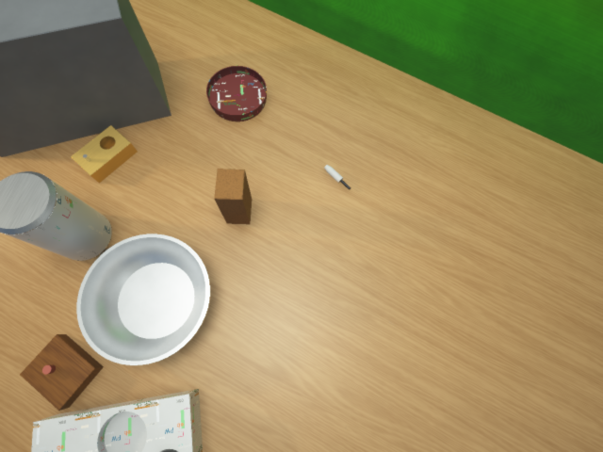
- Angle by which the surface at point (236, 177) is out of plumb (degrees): 90
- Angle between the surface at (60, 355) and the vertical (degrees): 90
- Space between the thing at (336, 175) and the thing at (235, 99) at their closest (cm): 13.1
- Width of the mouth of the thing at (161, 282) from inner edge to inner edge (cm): 13.7
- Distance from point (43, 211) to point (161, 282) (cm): 15.0
